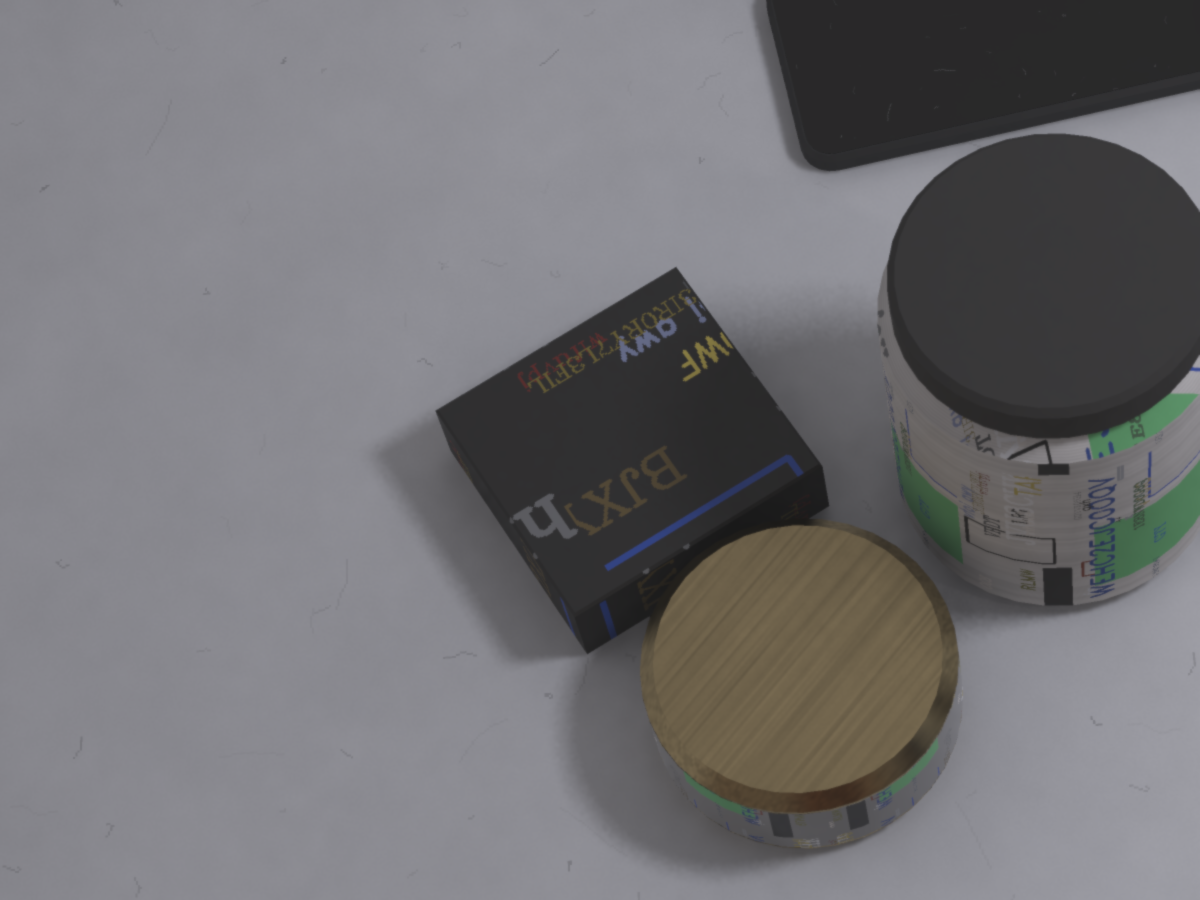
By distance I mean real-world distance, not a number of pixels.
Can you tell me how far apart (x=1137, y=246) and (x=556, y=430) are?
0.597 feet

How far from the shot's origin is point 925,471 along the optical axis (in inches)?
36.02

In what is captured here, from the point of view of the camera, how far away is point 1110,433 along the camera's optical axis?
87.0cm

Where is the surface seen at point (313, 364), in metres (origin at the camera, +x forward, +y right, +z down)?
(1.022, -0.084, -0.025)

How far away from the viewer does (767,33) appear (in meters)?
1.05

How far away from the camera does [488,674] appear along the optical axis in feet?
3.18

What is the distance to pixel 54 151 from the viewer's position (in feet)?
3.50

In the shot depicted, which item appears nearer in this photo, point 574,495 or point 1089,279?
point 1089,279

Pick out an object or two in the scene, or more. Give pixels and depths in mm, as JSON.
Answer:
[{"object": "jar", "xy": [1047, 368], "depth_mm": 862}]

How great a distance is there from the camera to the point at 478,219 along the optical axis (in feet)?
3.40

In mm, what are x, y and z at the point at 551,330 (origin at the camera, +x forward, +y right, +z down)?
(1017, -14, -35)

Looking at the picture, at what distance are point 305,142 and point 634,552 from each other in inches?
7.45

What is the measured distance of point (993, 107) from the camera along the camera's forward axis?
3.350ft

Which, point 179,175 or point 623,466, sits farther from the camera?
point 179,175

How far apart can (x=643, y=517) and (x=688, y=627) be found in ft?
0.13

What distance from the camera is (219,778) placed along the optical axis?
38.07 inches

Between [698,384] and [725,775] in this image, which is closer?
[725,775]

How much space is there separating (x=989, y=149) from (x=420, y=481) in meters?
0.20
